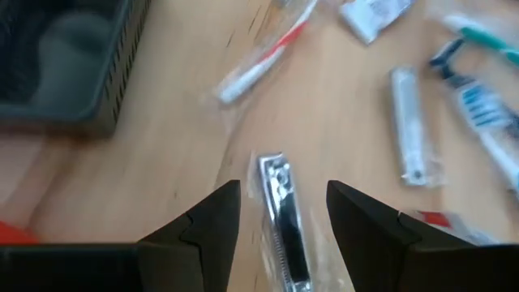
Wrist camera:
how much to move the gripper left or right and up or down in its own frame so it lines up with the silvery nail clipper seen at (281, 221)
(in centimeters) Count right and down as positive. (0.1, 3.0)
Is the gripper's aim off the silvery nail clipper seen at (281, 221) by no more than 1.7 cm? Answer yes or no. No.
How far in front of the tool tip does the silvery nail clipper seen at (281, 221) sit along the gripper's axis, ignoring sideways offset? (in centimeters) 2.4
